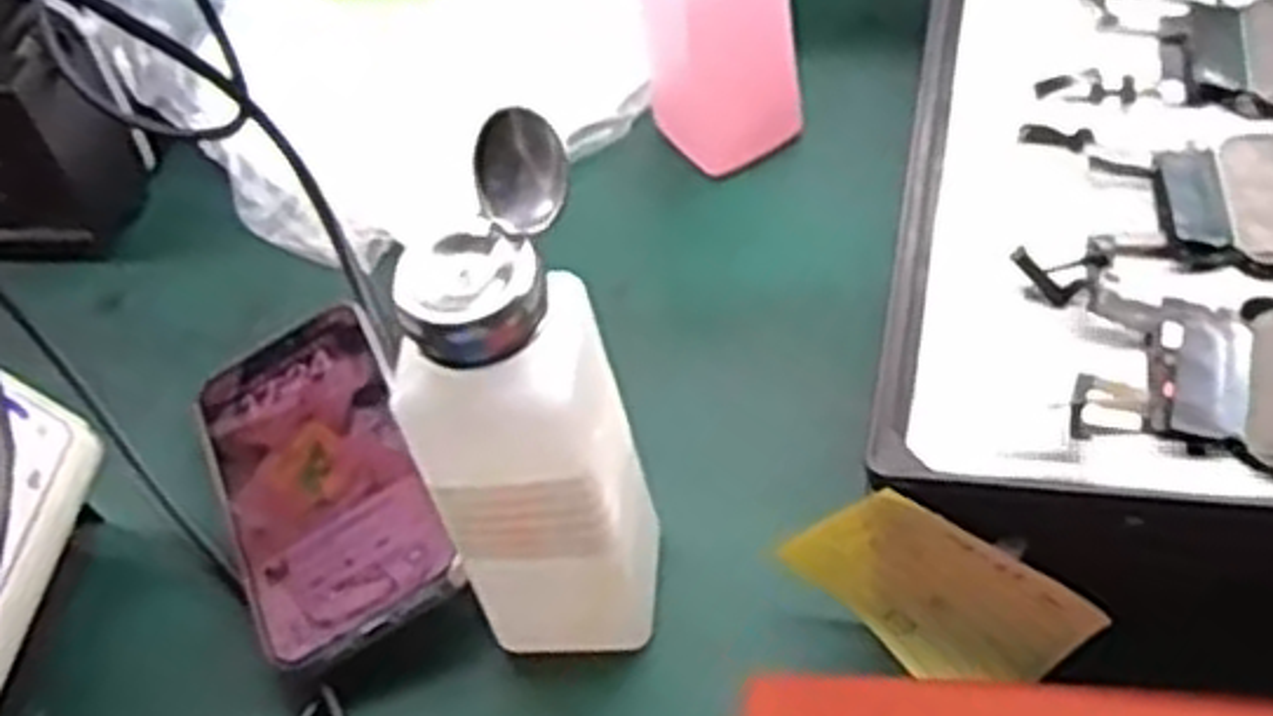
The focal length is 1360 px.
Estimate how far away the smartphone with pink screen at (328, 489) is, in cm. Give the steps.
Edges: (259, 346), (375, 639)
True size ~ 11.8 cm
Apparent size = sqrt((375 - 259)**2 + (639 - 346)**2) = 315 px
Distance = focal length * true size / apparent size = 1360 * 11.8 / 315 = 50.9 cm
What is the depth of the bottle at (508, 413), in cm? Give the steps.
Edges: (495, 113), (632, 653)
True size ~ 17.2 cm
Apparent size = sqrt((632 - 495)**2 + (653 - 113)**2) = 557 px
Distance = focal length * true size / apparent size = 1360 * 17.2 / 557 = 42.0 cm
